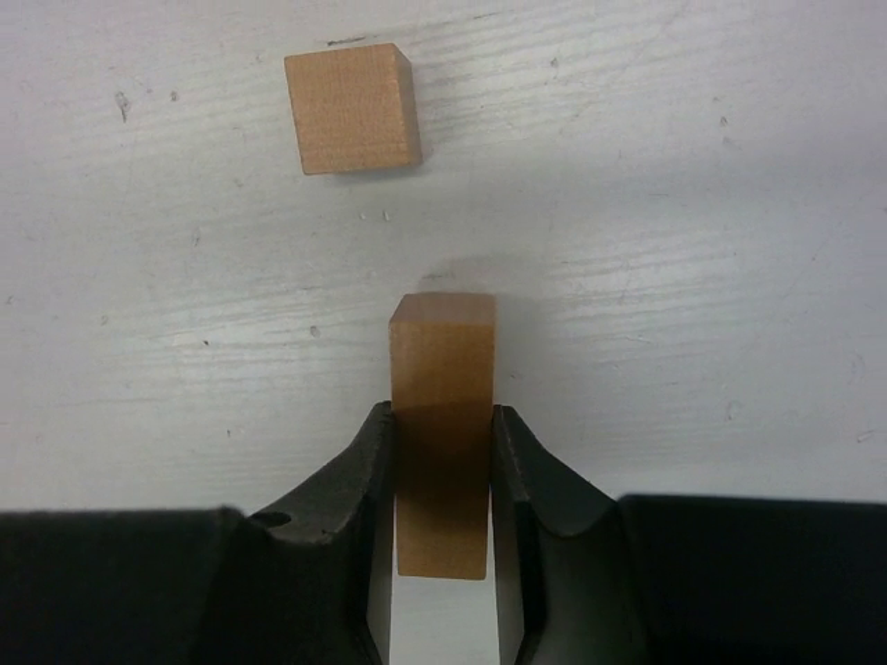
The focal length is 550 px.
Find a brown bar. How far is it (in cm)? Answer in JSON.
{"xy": [441, 416], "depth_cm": 13.2}
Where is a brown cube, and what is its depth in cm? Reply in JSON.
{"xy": [352, 108], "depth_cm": 11.5}
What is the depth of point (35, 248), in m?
0.16
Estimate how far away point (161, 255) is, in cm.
15.4
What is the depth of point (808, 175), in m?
0.13
